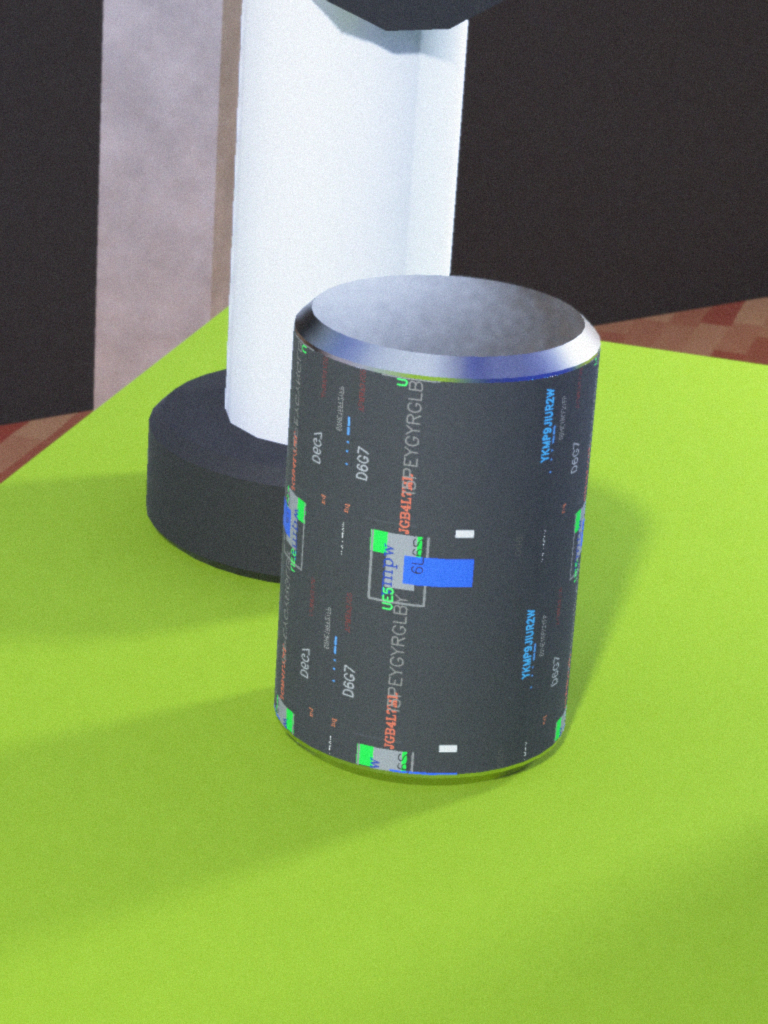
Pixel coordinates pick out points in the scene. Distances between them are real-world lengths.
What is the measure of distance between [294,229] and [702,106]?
3.581 metres

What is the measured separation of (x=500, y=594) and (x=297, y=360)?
7.4 cm

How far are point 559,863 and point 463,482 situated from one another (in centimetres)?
9.1

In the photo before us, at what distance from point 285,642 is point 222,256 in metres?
2.390

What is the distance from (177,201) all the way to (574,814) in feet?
7.843

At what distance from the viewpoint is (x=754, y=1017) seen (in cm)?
57.5

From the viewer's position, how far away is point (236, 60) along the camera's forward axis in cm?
297.7

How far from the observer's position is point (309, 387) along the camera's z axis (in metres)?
0.645

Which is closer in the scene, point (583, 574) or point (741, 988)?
point (741, 988)

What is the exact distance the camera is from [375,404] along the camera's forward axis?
2.067ft

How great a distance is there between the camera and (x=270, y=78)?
0.752 metres

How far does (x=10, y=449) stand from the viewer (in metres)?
3.599

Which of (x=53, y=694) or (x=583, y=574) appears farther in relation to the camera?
(x=583, y=574)

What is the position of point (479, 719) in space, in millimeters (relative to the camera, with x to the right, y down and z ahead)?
(23, 50, 657)

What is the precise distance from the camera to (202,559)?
0.786 meters

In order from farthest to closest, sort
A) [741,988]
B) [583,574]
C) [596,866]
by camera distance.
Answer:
[583,574] → [596,866] → [741,988]

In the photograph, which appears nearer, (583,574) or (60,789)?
(60,789)

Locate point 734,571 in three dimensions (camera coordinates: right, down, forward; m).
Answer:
(0.104, 0.018, 0.809)

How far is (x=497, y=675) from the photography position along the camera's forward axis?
0.655 meters

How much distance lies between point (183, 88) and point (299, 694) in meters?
2.342

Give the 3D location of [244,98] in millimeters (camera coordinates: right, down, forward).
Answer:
(-39, -116, 765)

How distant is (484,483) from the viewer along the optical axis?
2.081 feet

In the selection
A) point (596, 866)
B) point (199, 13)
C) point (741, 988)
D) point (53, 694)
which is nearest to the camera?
point (741, 988)
